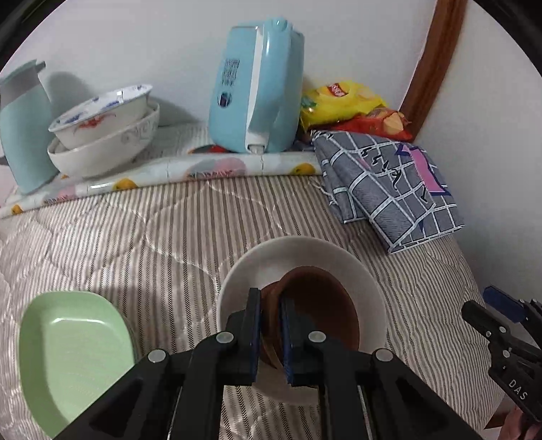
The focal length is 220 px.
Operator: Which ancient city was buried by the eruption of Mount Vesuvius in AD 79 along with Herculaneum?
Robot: Pompeii
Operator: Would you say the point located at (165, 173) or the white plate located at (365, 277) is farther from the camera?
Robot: My answer is the point located at (165, 173).
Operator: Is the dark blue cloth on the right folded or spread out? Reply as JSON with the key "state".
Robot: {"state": "folded"}
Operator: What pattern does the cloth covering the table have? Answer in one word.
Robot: Stripes
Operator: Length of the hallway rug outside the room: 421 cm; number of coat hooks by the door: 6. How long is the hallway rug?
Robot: 421 cm
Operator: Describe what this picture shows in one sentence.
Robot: A black gripper reaches over a white plate with brown dishware on it, on a striped cloth with a green plate, white bowls, a blue pitcher, a folded dark cloth and colourful packets around it.
